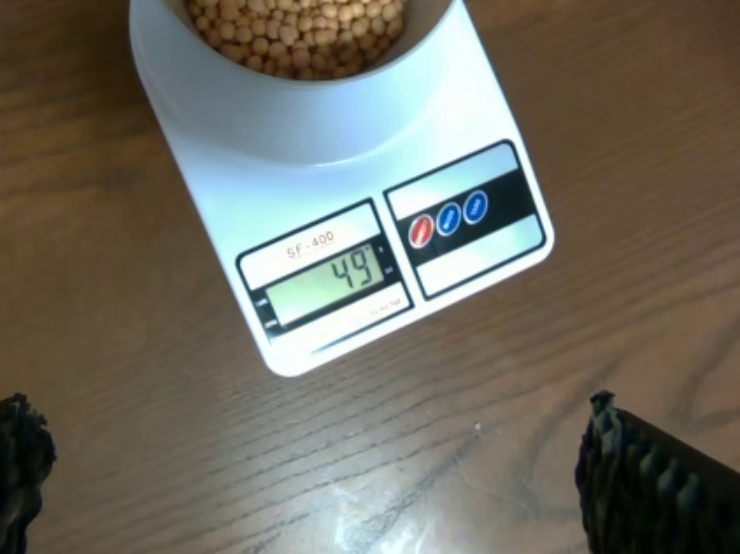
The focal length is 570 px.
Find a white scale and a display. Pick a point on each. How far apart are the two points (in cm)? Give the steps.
White scale: at (358, 239), depth ~ 25.9 cm
Display: at (346, 274), depth ~ 26.0 cm
Offset in the image plane ~ 1.7 cm
Depth offset = 26.0 - 25.9 = 0.1 cm
Distance = sqrt(offset in the image plane**2 + depth offset**2) = sqrt(1.7**2 + 0.1**2) = 1.7 cm
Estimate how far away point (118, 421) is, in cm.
26.1
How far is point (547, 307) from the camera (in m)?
0.29
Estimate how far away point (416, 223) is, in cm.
26.3
